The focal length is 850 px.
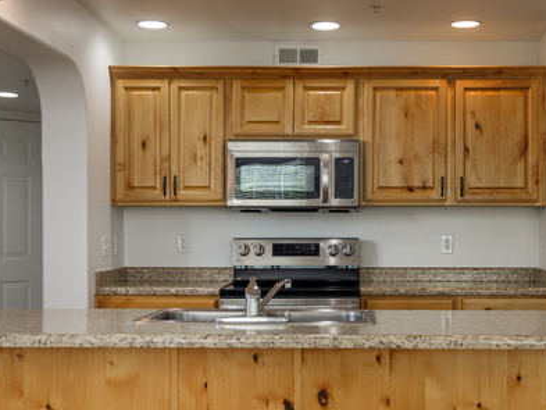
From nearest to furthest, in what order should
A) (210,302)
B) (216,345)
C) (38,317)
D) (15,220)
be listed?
(216,345)
(38,317)
(210,302)
(15,220)

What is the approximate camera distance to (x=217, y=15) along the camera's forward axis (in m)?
4.74

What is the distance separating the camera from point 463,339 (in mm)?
2487

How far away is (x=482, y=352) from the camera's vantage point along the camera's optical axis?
2.69m

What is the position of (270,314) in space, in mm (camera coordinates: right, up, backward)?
(-7, -446, -3452)

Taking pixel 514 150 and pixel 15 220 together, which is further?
pixel 15 220

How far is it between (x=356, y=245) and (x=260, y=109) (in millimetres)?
1013

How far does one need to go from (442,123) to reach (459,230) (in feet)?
2.38

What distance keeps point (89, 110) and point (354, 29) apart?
160 centimetres

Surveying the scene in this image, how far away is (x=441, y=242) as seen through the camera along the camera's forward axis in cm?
534

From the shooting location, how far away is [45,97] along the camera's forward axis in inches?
187

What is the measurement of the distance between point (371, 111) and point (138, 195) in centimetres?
149

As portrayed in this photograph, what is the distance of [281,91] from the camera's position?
16.9ft

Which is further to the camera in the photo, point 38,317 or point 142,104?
point 142,104

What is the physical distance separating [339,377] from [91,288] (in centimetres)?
242

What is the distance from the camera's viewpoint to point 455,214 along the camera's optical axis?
533 centimetres

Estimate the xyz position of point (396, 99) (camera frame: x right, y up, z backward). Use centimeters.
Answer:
(75, 63, -508)

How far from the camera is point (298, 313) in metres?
3.63

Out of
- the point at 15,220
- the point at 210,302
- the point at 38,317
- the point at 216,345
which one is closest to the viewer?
the point at 216,345

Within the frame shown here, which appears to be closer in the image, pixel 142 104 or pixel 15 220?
pixel 142 104

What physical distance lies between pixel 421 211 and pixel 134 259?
1.86 m

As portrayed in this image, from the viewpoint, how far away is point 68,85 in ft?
15.4

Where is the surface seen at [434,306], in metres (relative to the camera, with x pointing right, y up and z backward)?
(0.93, -0.58, -4.80)
